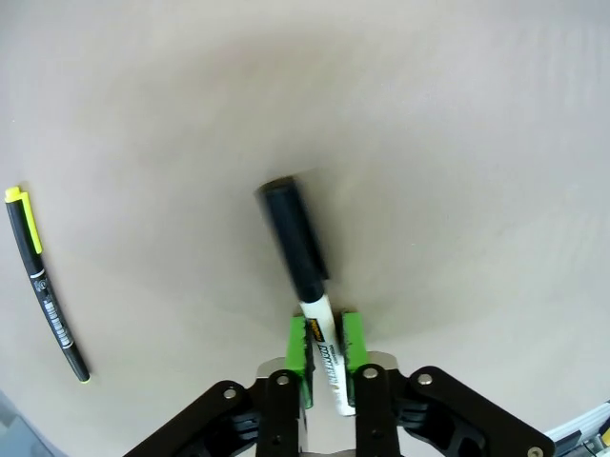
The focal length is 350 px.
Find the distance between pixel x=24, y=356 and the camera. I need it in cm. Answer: approx. 19.0 centimetres
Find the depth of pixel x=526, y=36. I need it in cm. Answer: approx. 9.9 centimetres
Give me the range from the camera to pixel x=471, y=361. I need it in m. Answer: approx. 0.167 metres
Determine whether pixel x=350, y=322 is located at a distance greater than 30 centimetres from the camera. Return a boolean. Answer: false
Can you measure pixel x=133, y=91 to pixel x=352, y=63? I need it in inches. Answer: approx. 3.3 inches
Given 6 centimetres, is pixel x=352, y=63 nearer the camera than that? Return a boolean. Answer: false
